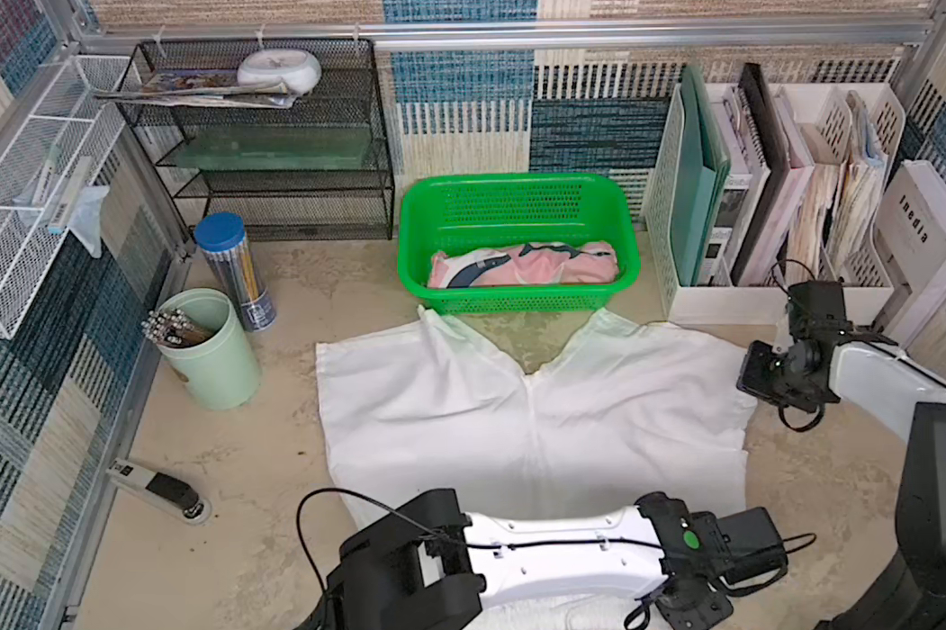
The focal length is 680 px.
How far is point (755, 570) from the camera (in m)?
0.634
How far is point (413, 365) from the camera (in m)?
1.044
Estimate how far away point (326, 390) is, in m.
1.020
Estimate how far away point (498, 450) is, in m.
0.945
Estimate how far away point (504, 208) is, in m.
1.210
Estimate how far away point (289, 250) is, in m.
1.207
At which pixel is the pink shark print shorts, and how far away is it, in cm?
(538, 262), 106.8 cm
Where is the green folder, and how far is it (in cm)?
(699, 184), 88.4 cm
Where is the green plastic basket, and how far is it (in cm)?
(533, 241), 110.1 cm
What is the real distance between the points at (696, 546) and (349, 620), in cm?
29.0
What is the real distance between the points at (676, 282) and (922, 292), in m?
0.336
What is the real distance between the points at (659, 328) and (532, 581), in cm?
64.1
